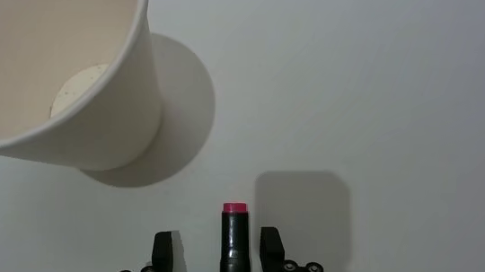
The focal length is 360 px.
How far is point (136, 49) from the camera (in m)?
0.100
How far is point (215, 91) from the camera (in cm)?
21.1
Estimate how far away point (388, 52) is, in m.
0.216
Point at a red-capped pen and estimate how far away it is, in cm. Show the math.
Pixel: (232, 258)
Endpoints: (221, 258), (250, 258)
Span in the image = 250 - 221 = 29 px
Real span ≈ 1.5 cm
Distance from the camera = focal length · real span / span in the image = 360 · 1.5 / 29 = 18.6 cm
